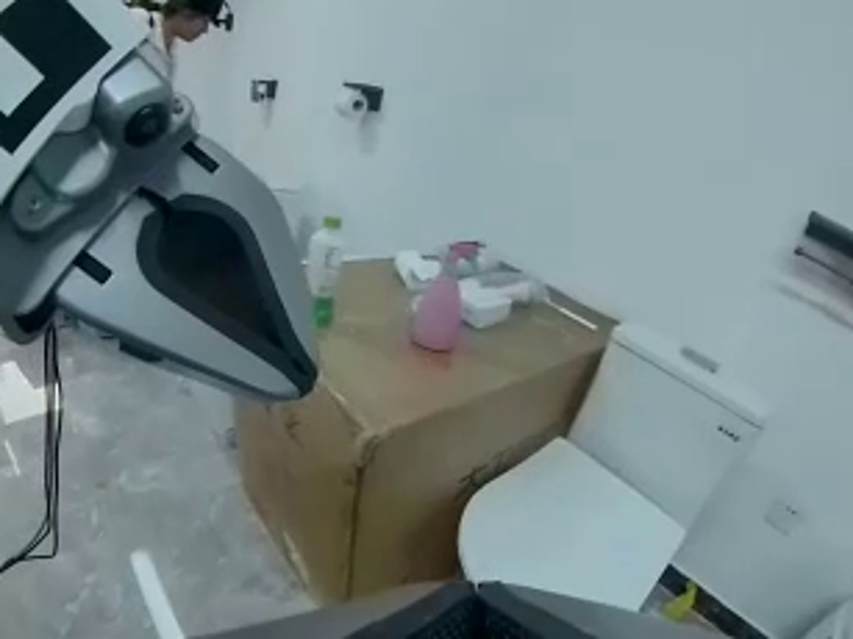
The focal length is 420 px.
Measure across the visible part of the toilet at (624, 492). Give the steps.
Real size ≈ 36.4 cm
Edges: (551, 442), (686, 535)
Apparent size = √((686 - 551)² + (535 - 442)²) = 164 px
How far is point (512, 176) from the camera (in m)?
1.223
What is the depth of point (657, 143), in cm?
91.7
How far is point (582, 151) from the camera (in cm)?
105.4
